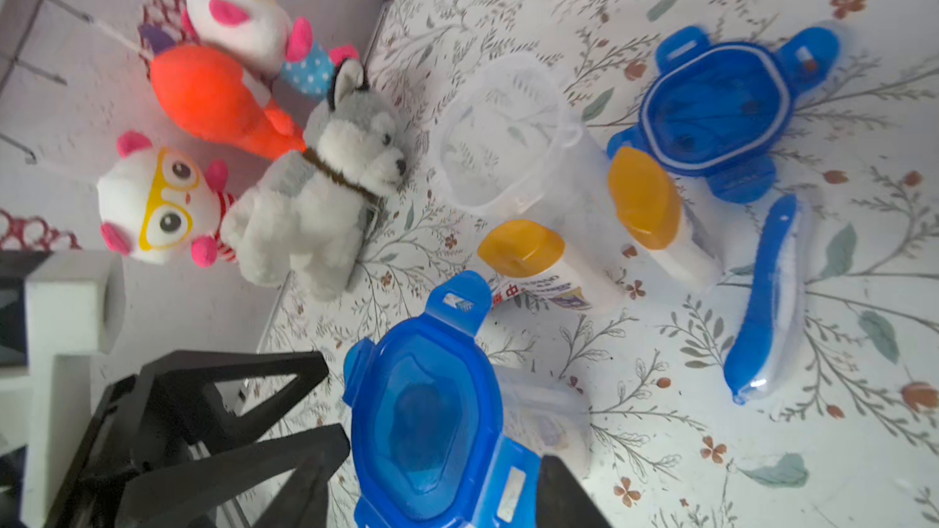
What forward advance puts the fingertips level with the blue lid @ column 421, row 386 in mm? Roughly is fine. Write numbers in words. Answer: seventy-nine millimetres
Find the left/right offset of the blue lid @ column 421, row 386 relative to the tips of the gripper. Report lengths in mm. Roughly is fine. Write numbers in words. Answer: six millimetres to the left
